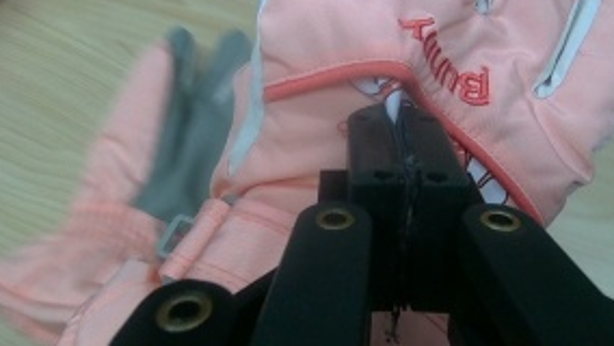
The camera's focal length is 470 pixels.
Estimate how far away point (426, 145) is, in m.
0.089
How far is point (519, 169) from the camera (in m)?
0.119
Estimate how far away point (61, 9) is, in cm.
39.3
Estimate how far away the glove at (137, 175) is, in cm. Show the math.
Real size ≈ 20.8 cm
Edges: (23, 332), (240, 35)
Size in pixels = √((240 − 23)² + (332 − 35)²) = 368 px
Distance = focal length × real size / size in pixels = 470 × 20.8 / 368 = 26.6 cm
